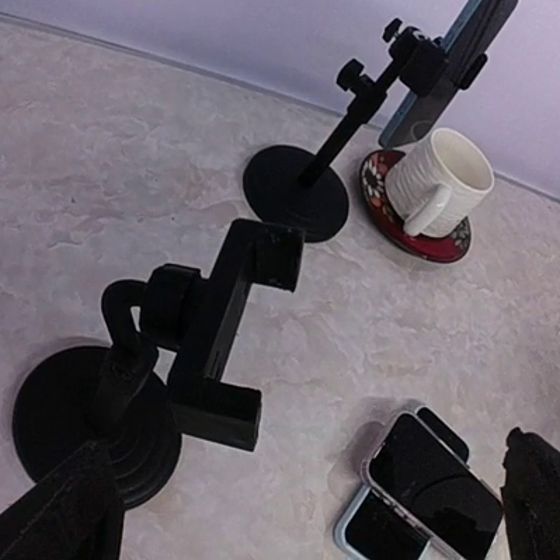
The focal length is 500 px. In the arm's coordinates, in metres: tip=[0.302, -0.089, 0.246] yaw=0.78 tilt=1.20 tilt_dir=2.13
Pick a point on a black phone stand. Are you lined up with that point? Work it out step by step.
Black phone stand: at (292, 184)
Going straight down, the gripper lands at: (127, 524)
Error right in the picture: about 0.106 m
Error up in the picture: about 0.315 m
Picture right, in the arm's axes = (cos(yaw), sin(yaw)) = (cos(0.78), sin(0.78)) = (0.711, 0.703)
Picture up, in the arm's axes = (-sin(yaw), cos(yaw)) = (-0.703, 0.711)
Move = error right * picture right + error up * picture up = 0.106 * (0.711, 0.703) + 0.315 * (-0.703, 0.711) = (-0.146, 0.298) m
Target = tip + move = (0.302, -0.089) + (-0.146, 0.298) = (0.156, 0.209) m
Length of the move = sqrt((-0.146)^2 + 0.298^2) = 0.332 m
Lined up (within 0.02 m)? 0.332 >= 0.02, so no
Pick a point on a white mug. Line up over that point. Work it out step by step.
White mug: at (441, 180)
Going straight down, the gripper lands at: (127, 524)
Error right in the picture: about 0.242 m
Error up in the picture: about 0.323 m
Picture right, in the arm's axes = (cos(yaw), sin(yaw)) = (cos(0.78), sin(0.78)) = (0.711, 0.703)
Picture up, in the arm's axes = (-sin(yaw), cos(yaw)) = (-0.703, 0.711)
Move = error right * picture right + error up * picture up = 0.242 * (0.711, 0.703) + 0.323 * (-0.703, 0.711) = (-0.055, 0.400) m
Target = tip + move = (0.302, -0.089) + (-0.055, 0.400) = (0.247, 0.311) m
Length of the move = sqrt((-0.055)^2 + 0.400^2) = 0.404 m
Lined up to begin with (within 0.02 m)? 0.404 >= 0.02, so no
